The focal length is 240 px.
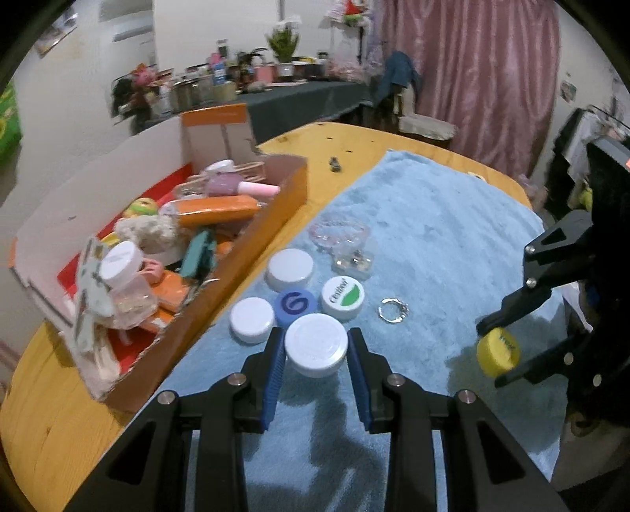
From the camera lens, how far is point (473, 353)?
146 mm

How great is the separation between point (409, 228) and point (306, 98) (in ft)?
2.74

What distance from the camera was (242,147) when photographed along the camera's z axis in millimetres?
256

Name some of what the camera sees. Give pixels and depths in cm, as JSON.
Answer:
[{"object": "large round white plastic cap", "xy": [316, 345], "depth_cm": 10.9}]

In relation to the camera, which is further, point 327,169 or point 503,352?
point 327,169

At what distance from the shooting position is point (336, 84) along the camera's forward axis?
94.4 centimetres

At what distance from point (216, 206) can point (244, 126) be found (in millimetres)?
134

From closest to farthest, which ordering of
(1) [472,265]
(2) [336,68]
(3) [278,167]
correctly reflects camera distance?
1. (1) [472,265]
2. (3) [278,167]
3. (2) [336,68]

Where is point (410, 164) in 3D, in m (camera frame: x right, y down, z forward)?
(0.152, -0.176, 0.341)

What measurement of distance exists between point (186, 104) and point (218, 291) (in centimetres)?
90.3

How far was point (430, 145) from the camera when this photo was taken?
1.462 ft

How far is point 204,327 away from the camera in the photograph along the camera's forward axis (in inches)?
6.53

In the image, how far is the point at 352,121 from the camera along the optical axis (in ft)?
4.47

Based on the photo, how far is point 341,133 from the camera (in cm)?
46.1

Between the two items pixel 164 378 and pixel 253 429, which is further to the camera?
pixel 164 378

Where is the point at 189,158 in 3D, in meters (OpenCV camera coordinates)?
(-0.190, -0.173, 0.298)

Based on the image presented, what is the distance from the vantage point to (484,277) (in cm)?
19.2

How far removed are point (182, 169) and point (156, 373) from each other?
0.965 ft
